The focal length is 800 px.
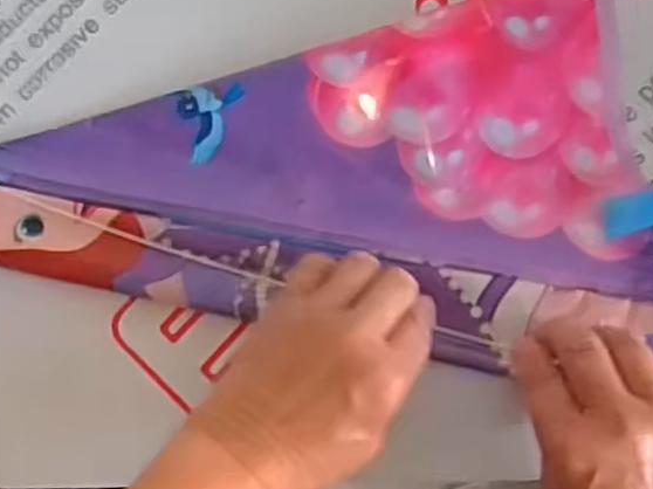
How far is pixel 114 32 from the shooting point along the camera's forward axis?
0.468 m

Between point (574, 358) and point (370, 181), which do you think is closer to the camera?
point (574, 358)

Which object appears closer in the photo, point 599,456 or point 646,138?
point 599,456

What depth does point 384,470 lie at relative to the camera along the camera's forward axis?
32.62 inches

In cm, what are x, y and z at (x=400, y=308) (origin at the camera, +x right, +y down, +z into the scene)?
(3.4, 3.0, 37.0)

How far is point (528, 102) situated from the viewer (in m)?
0.437

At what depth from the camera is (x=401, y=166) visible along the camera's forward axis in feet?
1.439

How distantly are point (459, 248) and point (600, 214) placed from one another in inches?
2.97

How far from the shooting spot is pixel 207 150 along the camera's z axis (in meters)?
0.443

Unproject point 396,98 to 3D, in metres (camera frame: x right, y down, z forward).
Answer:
(0.037, -0.077, 0.436)

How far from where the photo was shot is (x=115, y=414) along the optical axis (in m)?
0.627

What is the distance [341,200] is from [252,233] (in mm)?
51

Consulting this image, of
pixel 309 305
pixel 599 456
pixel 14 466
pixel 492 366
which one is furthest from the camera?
pixel 14 466

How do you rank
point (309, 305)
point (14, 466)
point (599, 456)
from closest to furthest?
point (599, 456)
point (309, 305)
point (14, 466)

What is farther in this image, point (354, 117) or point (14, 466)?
point (14, 466)

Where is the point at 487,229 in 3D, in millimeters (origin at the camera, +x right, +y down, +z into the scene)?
(85, -7, 432)

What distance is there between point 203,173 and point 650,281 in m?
0.242

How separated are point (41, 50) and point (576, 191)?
30.9 cm

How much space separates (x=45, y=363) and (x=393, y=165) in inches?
12.88

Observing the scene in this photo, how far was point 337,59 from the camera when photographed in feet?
1.437

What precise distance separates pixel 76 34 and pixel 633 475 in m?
0.373

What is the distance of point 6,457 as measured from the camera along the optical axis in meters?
0.584

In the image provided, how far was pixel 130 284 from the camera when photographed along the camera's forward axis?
0.423 m
